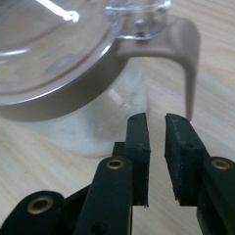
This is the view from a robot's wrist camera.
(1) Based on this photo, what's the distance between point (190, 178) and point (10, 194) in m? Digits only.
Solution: 0.135
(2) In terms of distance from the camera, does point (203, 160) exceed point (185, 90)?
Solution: No.
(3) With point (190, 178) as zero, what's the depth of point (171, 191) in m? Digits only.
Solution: 0.060
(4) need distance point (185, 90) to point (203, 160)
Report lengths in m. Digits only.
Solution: 0.093
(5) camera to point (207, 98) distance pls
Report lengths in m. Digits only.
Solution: 0.153
